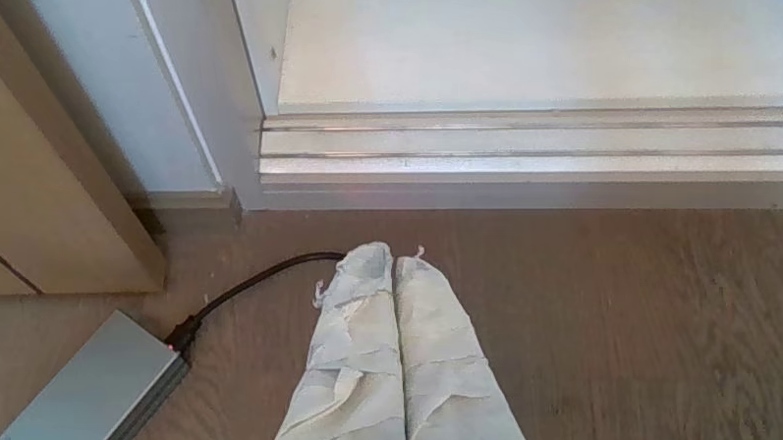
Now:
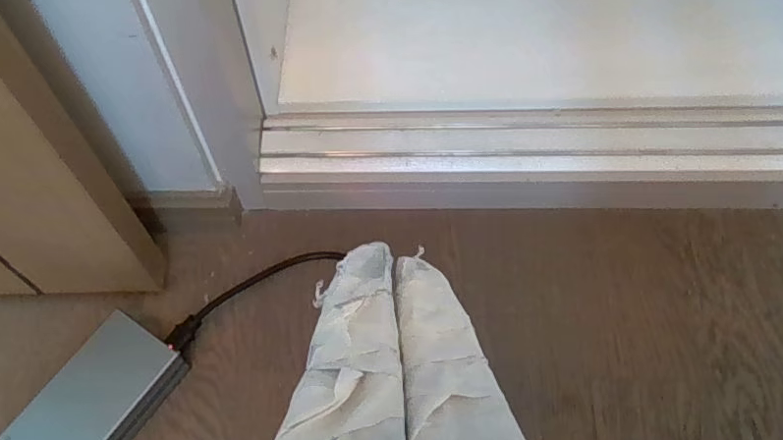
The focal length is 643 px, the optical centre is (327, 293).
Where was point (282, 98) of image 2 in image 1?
[282, 99]
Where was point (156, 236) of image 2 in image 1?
[156, 236]
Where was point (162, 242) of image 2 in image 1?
[162, 242]
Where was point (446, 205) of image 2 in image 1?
[446, 206]
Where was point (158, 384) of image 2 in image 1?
[158, 384]
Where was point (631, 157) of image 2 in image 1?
[630, 158]
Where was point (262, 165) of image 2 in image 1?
[262, 166]
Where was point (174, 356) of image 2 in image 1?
[174, 356]
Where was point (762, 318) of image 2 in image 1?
[762, 318]
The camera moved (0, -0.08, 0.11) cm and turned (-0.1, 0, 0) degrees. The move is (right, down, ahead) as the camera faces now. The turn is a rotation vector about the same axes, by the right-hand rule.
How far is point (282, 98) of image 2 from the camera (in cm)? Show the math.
In image 1: (282, 99)
Lens distortion: small
Corrected for the turn = (282, 99) rotated by (0.1, 0, 0) degrees = (282, 98)
Parallax in x = 282 - 282 = 0 px, too small to triangulate
Depth by eye ~ 81.8 cm
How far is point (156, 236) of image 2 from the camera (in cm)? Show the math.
In image 1: (156, 236)
Lens distortion: small
Corrected for the turn = (156, 236) rotated by (0.1, 0, 0) degrees = (156, 235)
Parallax in y = 235 - 236 = -1 px, too small to triangulate
Depth by eye ~ 82.8 cm
